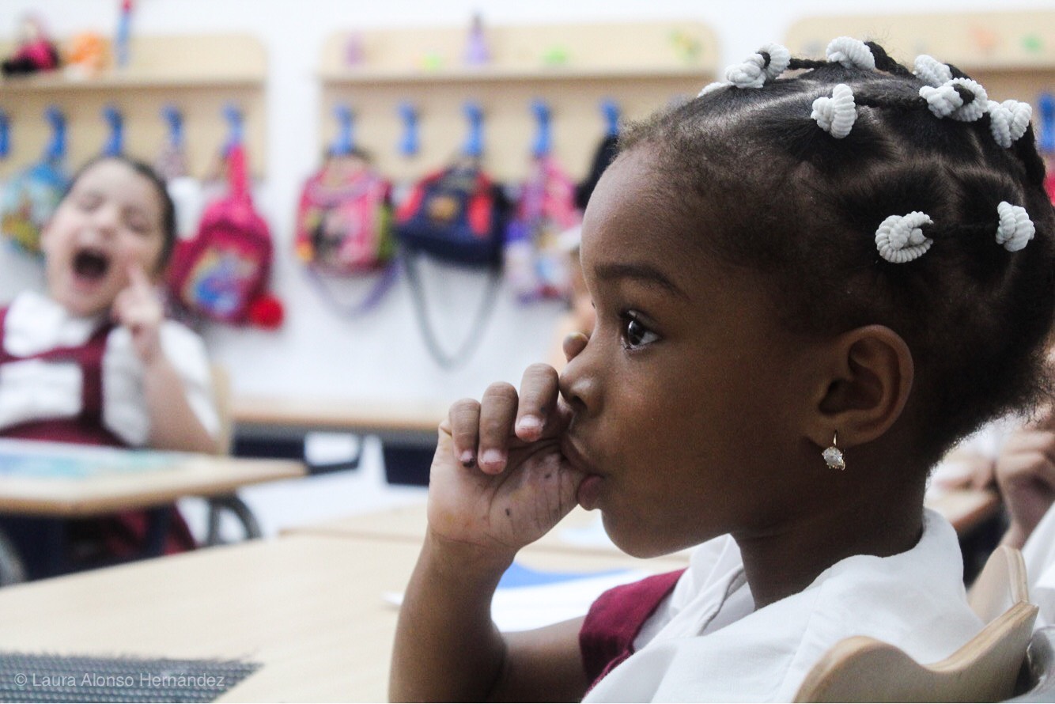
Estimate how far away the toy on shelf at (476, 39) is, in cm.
421.5
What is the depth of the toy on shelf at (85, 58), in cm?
458.2
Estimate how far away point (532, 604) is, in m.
1.050
